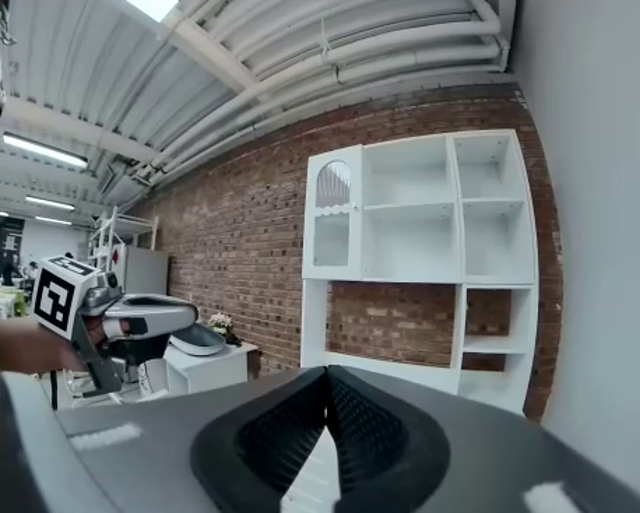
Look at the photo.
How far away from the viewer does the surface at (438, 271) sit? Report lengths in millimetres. ~967 millimetres
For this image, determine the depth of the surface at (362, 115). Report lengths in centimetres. ~134.3 centimetres
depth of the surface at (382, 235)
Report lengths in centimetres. ~112.5 centimetres
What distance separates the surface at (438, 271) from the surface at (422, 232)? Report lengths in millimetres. ~215 millimetres
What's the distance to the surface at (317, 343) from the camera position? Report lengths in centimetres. ~112.1 centimetres
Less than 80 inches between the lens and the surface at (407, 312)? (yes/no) yes
